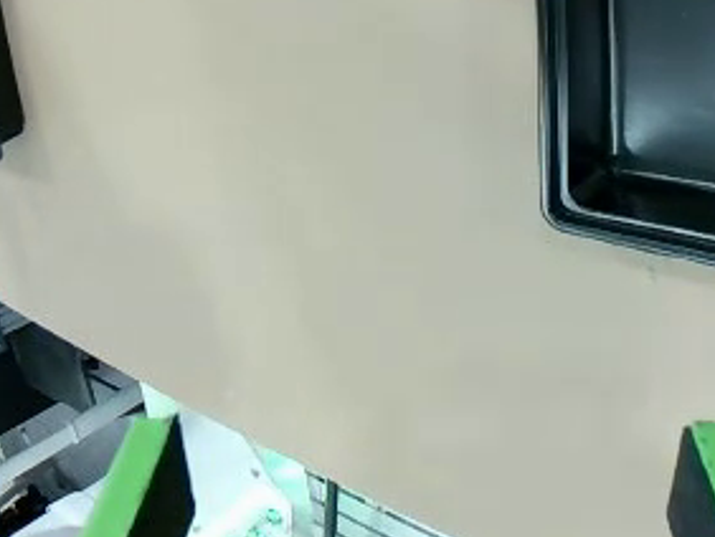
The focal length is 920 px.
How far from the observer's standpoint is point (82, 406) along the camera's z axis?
237.6 centimetres

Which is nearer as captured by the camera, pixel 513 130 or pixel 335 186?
pixel 513 130

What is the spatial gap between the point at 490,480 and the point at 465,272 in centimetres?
11.1

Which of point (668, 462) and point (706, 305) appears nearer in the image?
point (706, 305)

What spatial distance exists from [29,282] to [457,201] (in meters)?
0.45

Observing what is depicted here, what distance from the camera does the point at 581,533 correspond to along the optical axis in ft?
1.31

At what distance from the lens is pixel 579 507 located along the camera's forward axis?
39.5cm

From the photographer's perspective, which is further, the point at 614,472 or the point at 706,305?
the point at 614,472

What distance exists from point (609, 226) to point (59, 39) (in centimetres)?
37.9

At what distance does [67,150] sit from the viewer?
0.57m

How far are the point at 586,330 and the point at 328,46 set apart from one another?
6.35 inches

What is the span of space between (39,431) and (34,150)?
2153 mm

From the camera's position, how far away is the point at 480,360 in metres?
0.40

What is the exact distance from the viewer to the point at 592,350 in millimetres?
355

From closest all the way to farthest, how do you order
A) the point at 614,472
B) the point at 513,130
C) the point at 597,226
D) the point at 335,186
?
the point at 597,226 → the point at 513,130 → the point at 614,472 → the point at 335,186

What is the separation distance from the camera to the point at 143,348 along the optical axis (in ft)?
1.99

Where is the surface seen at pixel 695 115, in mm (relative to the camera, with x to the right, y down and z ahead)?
(111, -49, 280)

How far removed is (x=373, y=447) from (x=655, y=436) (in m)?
0.17

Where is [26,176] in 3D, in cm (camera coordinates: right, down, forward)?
(-24.0, -6.3, 62.7)

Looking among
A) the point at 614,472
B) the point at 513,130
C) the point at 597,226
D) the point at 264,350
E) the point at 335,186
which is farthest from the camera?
the point at 264,350

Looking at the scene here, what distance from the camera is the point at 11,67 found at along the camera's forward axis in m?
0.58

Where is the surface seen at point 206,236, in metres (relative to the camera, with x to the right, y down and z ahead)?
(-0.084, -0.017, 0.499)

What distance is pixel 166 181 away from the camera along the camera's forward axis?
0.51 m
